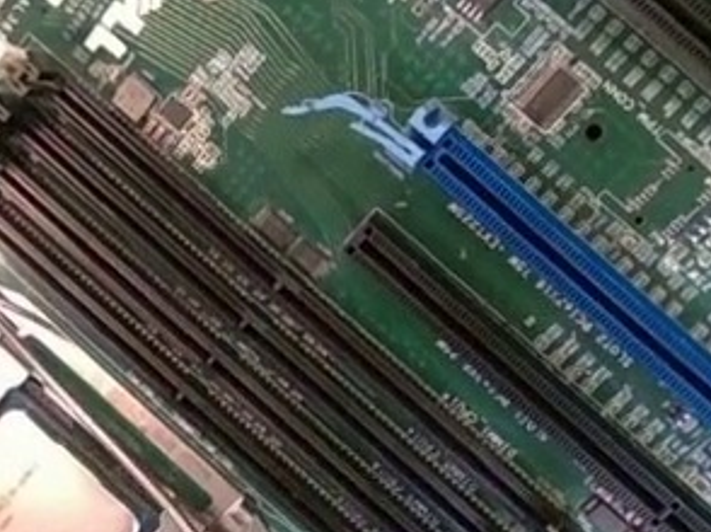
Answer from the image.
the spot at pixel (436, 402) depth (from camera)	188 mm
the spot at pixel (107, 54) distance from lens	185 mm
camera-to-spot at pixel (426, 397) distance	187 mm
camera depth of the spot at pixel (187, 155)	186 mm
